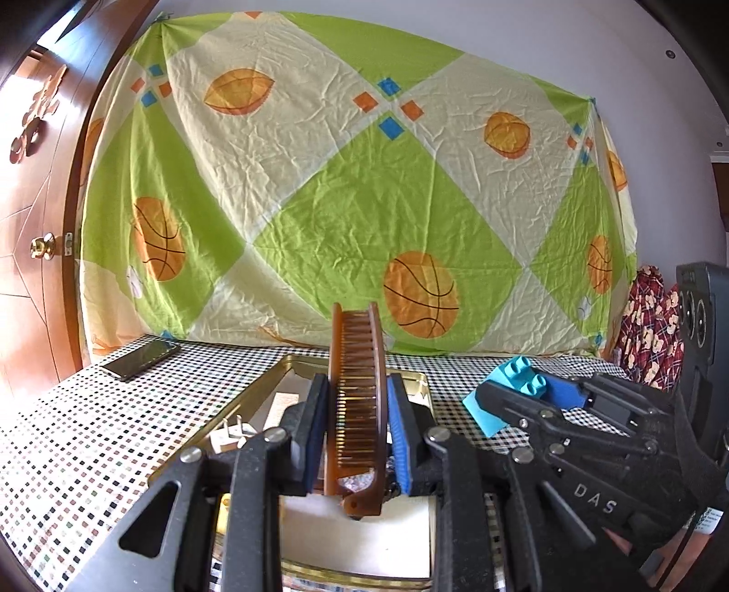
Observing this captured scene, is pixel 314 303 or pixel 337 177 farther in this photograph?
pixel 314 303

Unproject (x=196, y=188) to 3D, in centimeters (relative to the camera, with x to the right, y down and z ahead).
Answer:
(-29.7, -22.8, 42.1)

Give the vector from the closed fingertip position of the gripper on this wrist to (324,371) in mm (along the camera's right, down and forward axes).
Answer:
(-44, 50, 254)

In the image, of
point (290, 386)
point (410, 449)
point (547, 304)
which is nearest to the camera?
point (410, 449)

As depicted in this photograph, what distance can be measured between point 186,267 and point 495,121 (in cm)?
70.2

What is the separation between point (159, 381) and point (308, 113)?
508 mm

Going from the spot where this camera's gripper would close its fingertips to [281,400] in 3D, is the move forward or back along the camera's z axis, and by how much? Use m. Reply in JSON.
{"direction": "forward", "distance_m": 0.136}

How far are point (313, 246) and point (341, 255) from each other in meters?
0.05

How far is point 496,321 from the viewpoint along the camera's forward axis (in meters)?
0.53

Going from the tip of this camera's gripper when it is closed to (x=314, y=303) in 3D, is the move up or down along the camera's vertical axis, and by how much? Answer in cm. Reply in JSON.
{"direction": "up", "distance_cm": 4.8}

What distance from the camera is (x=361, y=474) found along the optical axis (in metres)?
0.10

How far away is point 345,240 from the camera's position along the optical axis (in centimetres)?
46.4

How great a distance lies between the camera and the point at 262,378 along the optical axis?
30.8 cm

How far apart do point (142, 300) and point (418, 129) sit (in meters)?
0.64

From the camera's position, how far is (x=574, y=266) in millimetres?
529

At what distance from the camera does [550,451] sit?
0.08 m

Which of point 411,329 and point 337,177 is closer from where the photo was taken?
point 337,177

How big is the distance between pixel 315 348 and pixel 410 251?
0.26 metres

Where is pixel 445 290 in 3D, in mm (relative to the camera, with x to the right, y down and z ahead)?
(167, -39, 503)

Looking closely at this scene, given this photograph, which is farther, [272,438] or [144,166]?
[144,166]

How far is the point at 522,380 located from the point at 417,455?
104mm

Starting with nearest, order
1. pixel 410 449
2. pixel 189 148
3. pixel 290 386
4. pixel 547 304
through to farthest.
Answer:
pixel 410 449 → pixel 290 386 → pixel 189 148 → pixel 547 304

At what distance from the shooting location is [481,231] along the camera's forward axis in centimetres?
48.7

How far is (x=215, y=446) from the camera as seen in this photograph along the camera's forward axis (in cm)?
17.7

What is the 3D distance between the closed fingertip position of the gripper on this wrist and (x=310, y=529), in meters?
0.13

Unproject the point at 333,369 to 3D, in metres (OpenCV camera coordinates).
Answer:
(-0.010, 0.025, 0.119)

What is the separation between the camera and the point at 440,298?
0.51 metres
